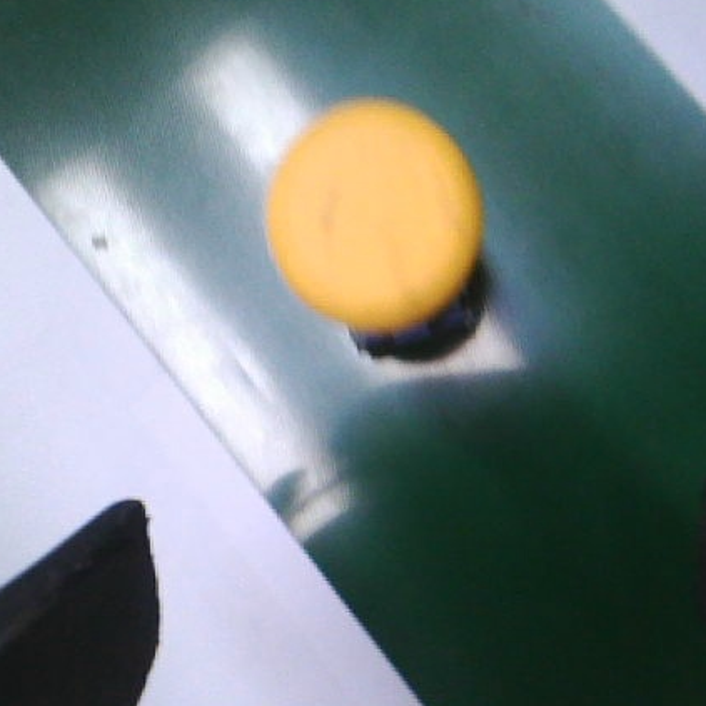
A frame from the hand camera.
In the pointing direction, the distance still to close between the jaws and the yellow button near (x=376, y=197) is 3.8 centimeters.
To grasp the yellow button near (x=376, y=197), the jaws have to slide left.
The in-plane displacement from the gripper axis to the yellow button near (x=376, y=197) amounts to 1.0 centimeters left and 4.3 centimeters up.
